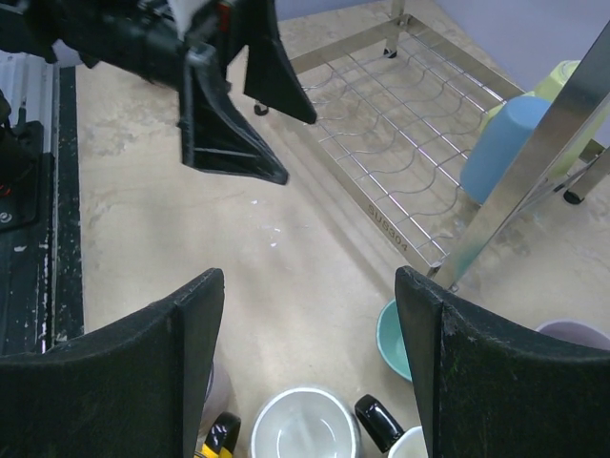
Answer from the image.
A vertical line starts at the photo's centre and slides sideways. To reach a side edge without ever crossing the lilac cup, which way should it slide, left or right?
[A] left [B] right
A
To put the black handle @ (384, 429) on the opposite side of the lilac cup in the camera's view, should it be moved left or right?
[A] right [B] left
A
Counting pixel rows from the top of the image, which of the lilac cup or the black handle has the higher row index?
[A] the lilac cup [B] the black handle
B
